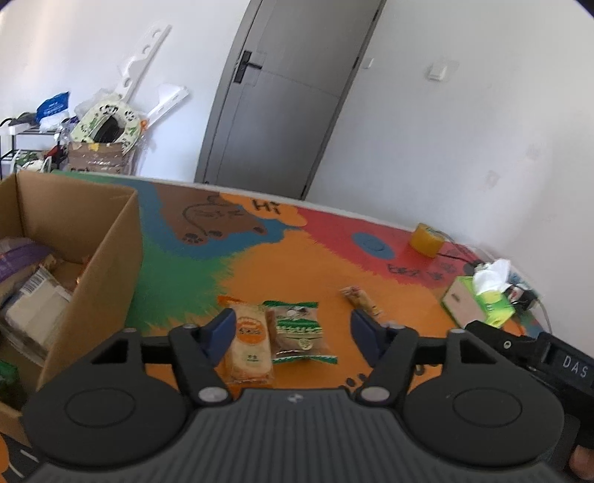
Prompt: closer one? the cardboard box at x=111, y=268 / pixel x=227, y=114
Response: cardboard box at x=111, y=268

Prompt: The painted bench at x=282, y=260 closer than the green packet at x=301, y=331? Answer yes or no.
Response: No.

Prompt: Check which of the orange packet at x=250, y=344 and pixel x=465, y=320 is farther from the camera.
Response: pixel x=465, y=320

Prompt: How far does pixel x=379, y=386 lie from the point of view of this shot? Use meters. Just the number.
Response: 0.06

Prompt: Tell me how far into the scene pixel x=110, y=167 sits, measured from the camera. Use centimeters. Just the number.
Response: 128

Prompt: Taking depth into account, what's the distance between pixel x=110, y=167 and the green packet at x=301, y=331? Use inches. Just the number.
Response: 62

